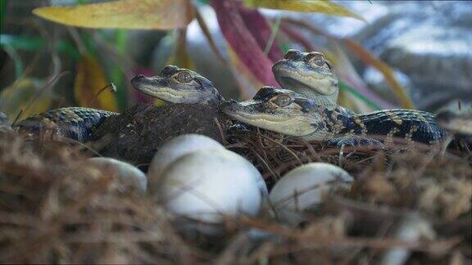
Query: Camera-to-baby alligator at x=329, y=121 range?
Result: 49.2 centimeters
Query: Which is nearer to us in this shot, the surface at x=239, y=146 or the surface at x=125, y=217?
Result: The surface at x=125, y=217
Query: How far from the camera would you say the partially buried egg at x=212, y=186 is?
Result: 35.1 centimeters
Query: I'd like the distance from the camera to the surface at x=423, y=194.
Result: 33.6 centimeters
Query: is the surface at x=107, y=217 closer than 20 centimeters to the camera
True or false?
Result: False
